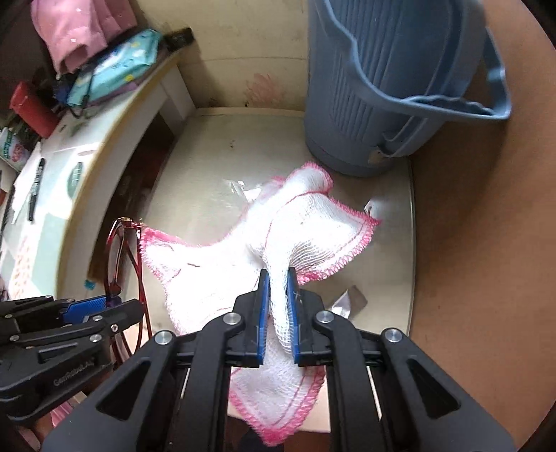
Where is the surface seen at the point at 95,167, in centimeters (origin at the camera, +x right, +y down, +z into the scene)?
(-20.2, -6.5, 17.6)

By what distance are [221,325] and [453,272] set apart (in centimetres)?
21.8

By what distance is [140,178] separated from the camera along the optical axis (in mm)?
371

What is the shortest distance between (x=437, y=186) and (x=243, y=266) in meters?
0.24

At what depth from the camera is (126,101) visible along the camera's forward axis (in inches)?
8.20

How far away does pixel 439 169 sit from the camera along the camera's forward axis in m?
0.21

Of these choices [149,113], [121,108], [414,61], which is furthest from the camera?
[149,113]

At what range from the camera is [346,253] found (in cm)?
13.7

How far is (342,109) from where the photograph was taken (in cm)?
19.5

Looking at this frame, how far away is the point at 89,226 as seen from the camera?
20.2 cm

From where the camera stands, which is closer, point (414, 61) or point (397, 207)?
point (414, 61)

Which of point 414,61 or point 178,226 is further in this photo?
point 178,226

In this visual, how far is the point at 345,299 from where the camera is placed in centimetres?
23.0

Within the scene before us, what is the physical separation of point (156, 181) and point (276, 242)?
283 millimetres

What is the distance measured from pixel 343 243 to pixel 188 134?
336 millimetres

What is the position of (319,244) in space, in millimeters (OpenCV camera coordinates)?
(26, 12, 134)

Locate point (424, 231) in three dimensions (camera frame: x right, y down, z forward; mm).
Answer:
(191, 8, 244)

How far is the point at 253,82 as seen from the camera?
33.4 centimetres

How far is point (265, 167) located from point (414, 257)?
242 mm

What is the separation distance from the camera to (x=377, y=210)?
276 millimetres

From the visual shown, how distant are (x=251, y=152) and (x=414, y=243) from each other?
10.63 inches

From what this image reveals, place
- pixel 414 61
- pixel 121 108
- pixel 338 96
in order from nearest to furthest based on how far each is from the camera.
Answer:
pixel 414 61 < pixel 338 96 < pixel 121 108

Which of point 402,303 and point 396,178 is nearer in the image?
point 402,303
